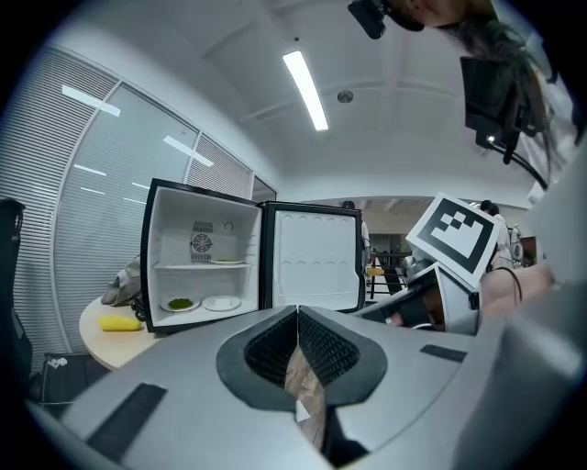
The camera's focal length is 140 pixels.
At which pixel can you see the fridge, and how far away, in feet?
[202, 252], 1.8 feet
Are the camera and pixel [318, 152] separated by more than 7 feet? True or false?
true
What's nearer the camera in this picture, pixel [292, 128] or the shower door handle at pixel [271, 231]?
shower door handle not visible
how much farther is pixel [368, 153] compared to pixel [235, 161]
Report lengths in feet.
1.6
